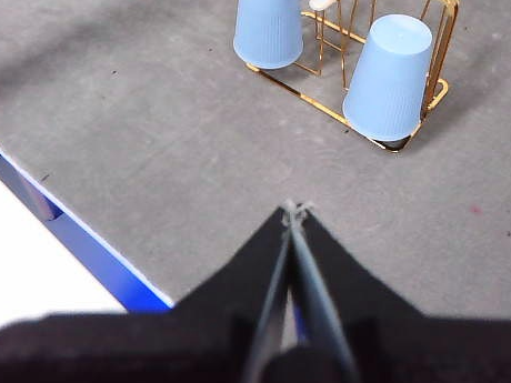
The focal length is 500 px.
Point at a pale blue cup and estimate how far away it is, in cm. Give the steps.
Pixel: (382, 103)
Edges: (377, 139), (398, 15)
Size in pixels = sqrt((398 - 377)^2 + (139 - 15)^2) = 126 px
Real size ≈ 12.4 cm
Distance from the camera = focal length * real size / size in pixels = 500 * 12.4 / 126 = 49.2 cm
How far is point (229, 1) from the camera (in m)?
0.70
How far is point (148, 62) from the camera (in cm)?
62.8
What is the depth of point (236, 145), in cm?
55.3
